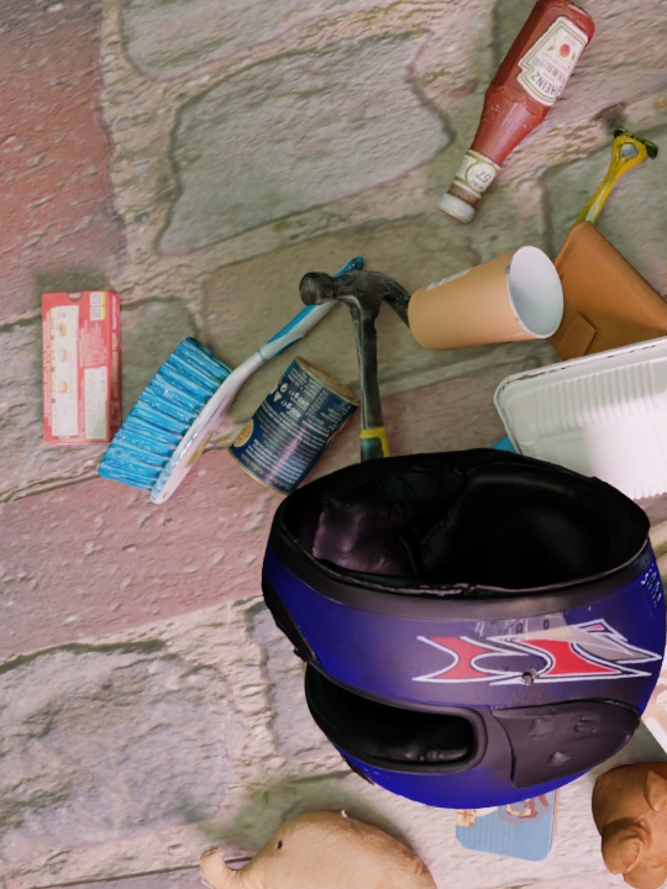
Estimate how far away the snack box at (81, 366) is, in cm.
113.9
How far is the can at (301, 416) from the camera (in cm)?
104.9
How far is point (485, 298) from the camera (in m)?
0.95
